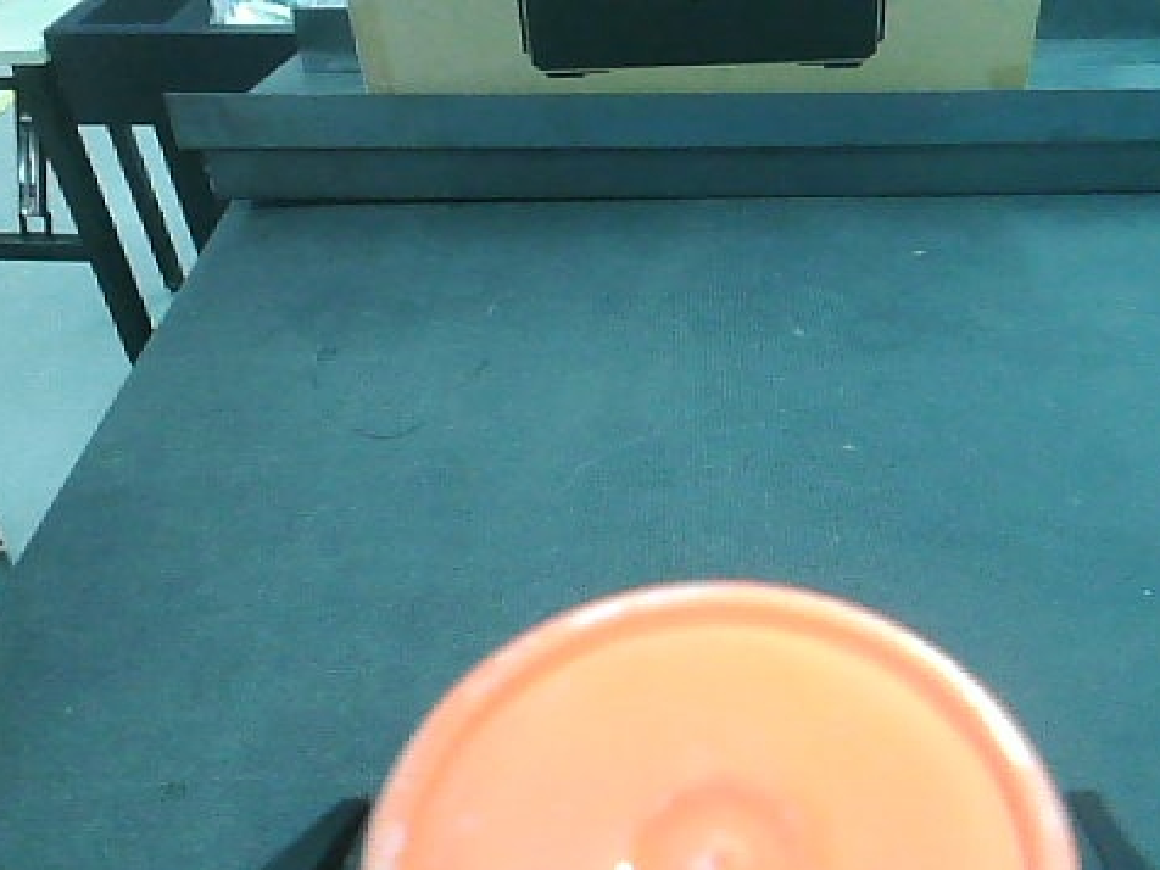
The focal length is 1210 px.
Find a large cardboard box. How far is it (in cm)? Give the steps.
Location: (420, 47)
Edge pixels: (359, 47), (1032, 47)
Size in the image = 1032 - 359 = 673 px
Actual size: about 44.7 cm
Distance from the camera = focal length * actual size / size in the image = 1210 * 44.7 / 673 = 80.4 cm
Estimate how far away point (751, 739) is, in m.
0.092
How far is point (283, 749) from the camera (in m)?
0.516
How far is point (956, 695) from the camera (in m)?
0.094
